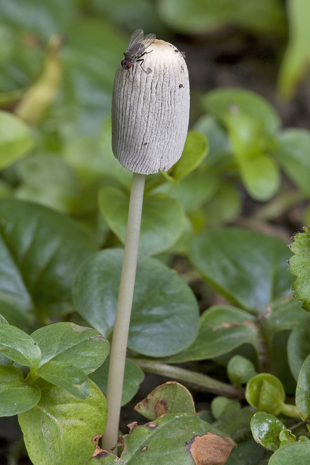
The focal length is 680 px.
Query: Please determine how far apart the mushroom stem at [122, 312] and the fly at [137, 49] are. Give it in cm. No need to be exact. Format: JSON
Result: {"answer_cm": 4}
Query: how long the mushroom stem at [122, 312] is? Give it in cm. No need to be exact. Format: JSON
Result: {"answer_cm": 5}
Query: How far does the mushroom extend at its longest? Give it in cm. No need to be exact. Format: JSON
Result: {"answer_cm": 6}
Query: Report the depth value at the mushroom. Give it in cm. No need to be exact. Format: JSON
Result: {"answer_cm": 11}
